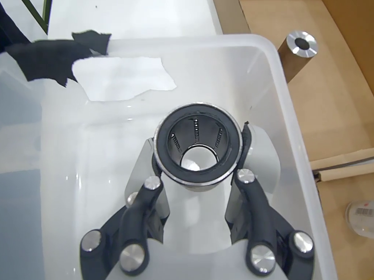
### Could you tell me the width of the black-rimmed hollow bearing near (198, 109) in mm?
Around 51 millimeters, I'd say.

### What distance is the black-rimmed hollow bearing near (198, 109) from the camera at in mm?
I'd estimate 111 millimeters.

